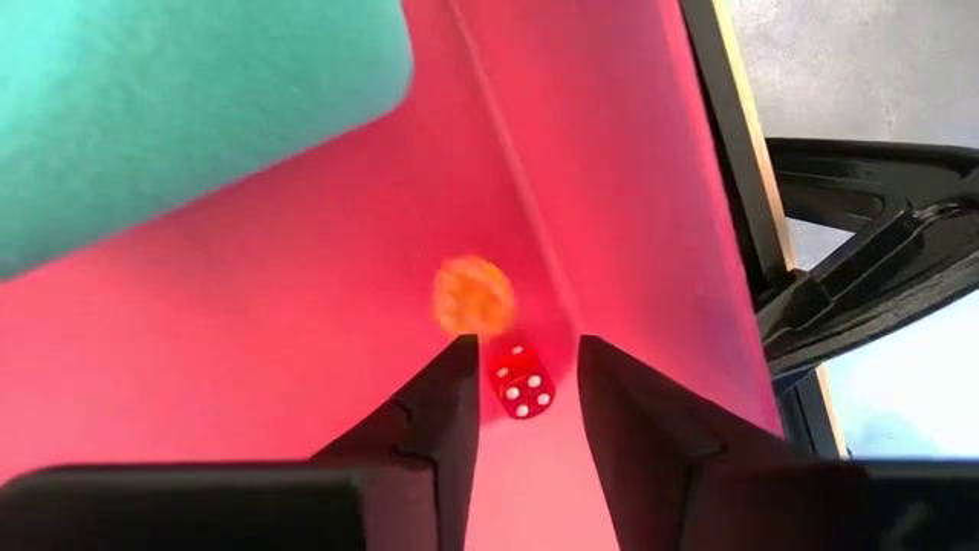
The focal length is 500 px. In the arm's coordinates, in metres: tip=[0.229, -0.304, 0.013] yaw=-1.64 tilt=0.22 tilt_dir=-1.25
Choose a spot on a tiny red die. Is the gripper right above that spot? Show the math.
Tiny red die: pixel (520, 381)
Going straight down, the gripper lands at: (518, 333)
Offset right in the picture ~ 0.000 m
Offset up in the picture ~ -0.011 m
Picture right, in the arm's axes = (cos(yaw), sin(yaw)) = (cos(-1.64), sin(-1.64)) = (-0.069, -0.998)
Picture up, in the arm's axes = (-sin(yaw), cos(yaw)) = (0.998, -0.069)
Move = offset right * picture right + offset up * picture up = 0.000 * (-0.069, -0.998) + (-0.011) * (0.998, -0.069) = (-0.011, 0.001) m
New position = tip + move = (0.229, -0.304) + (-0.011, 0.001) = (0.218, -0.303) m
Distance to move = sqrt((-0.011)**2 + 0.001**2) = 0.011 m
Lined up (within 0.02 m)? 0.011 < 0.02, so yes
